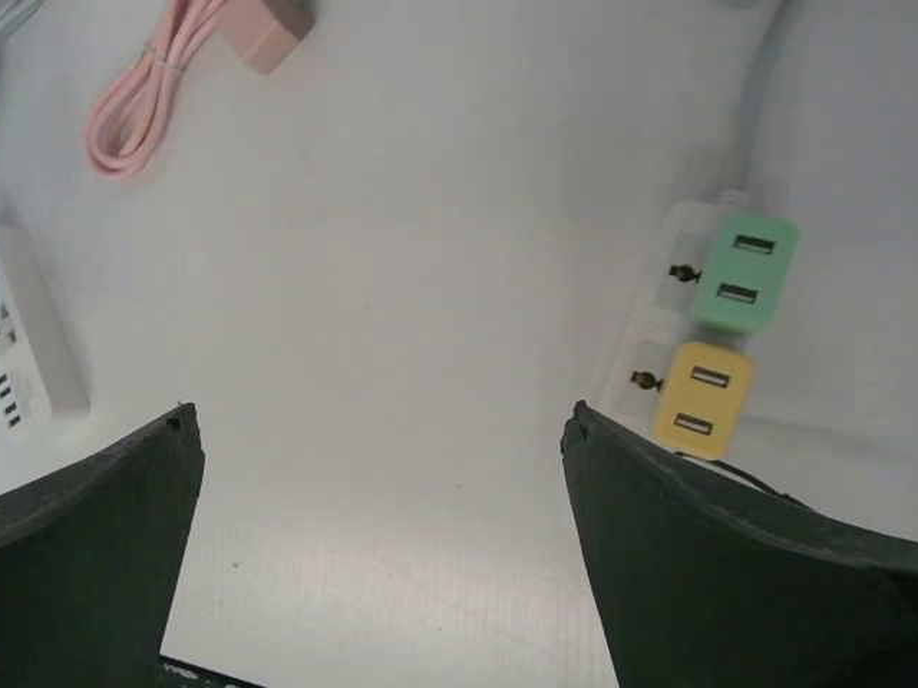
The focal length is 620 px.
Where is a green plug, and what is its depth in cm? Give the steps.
Pixel: (749, 274)
Edge pixels: (724, 330), (763, 215)
Apparent size = sqrt((763 - 724)**2 + (330 - 215)**2) = 121 px
Physical size ~ 4.3 cm
Depth = focal length * physical size / apparent size = 620 * 4.3 / 121 = 22.0 cm
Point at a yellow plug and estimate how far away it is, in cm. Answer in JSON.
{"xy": [700, 400], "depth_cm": 22.3}
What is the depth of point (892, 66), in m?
0.26
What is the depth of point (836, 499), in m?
0.27
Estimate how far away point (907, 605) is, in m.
0.05
